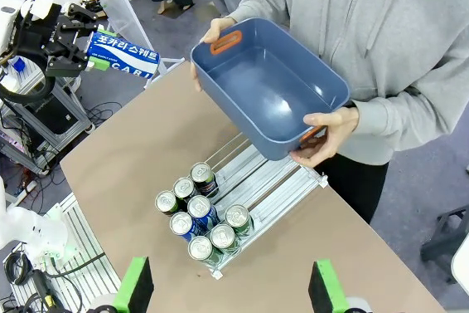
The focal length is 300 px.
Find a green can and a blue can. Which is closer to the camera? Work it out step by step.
Green can: at (201, 250), depth: about 61.2 cm
Blue can: at (108, 51), depth: about 43.0 cm
Compare the depths: 43.0 < 61.2
Closer: blue can
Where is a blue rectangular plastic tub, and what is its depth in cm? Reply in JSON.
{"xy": [265, 80], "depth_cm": 63.2}
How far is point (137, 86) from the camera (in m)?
2.21
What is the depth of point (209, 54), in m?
0.59
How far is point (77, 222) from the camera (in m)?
1.01
